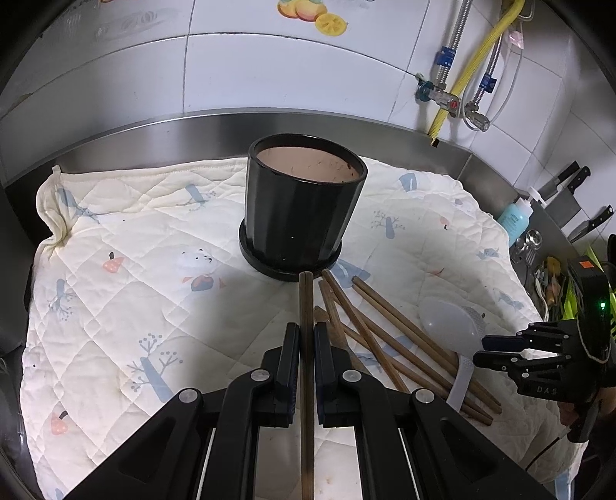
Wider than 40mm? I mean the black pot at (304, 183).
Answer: Yes
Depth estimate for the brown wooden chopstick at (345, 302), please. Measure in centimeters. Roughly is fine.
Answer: About 22cm
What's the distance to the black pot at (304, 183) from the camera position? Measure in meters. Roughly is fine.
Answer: About 0.16m
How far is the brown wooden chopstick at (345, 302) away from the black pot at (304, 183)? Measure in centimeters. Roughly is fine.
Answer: About 12cm
